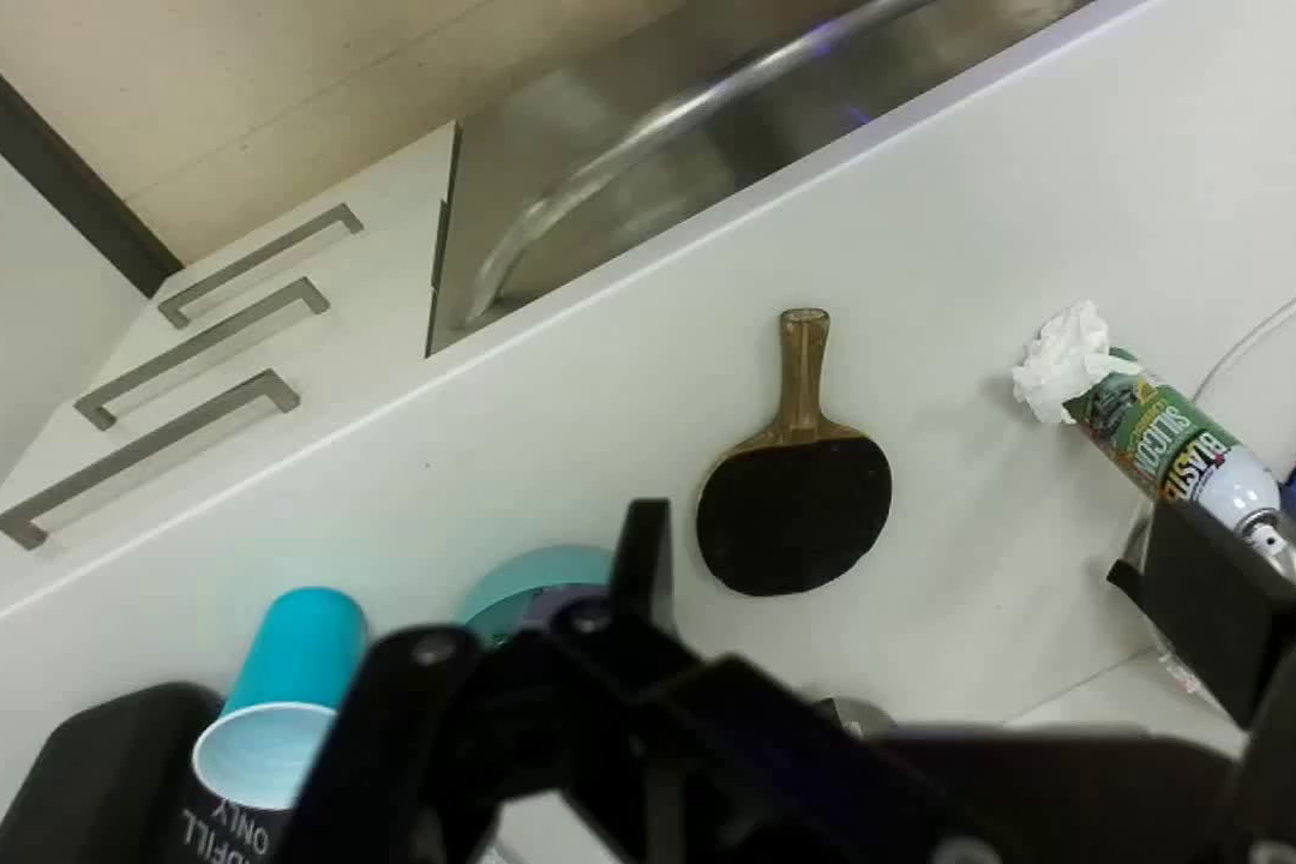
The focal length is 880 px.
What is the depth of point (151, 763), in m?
0.525
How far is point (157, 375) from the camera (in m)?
0.677
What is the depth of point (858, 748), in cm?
8.6
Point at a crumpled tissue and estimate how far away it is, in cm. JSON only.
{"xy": [1063, 360], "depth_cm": 57.6}
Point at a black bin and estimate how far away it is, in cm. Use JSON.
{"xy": [123, 769], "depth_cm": 51.8}
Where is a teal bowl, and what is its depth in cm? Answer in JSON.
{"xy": [535, 564], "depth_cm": 57.6}
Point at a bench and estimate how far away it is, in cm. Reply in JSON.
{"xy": [567, 407], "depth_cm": 53.9}
